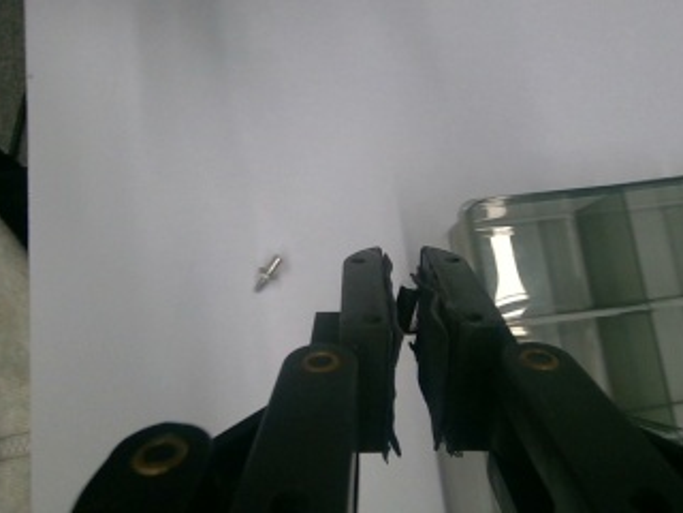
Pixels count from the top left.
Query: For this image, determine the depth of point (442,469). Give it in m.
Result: Roughly 0.201 m from the viewpoint.
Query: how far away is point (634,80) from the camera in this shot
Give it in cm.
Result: The depth is 23.4 cm.
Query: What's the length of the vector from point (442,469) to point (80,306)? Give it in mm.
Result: It's about 176 mm.
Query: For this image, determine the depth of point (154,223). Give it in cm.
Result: I'd estimate 21.6 cm.
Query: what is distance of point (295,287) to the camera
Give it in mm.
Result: Around 213 mm.
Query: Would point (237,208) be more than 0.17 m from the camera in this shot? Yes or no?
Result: Yes.
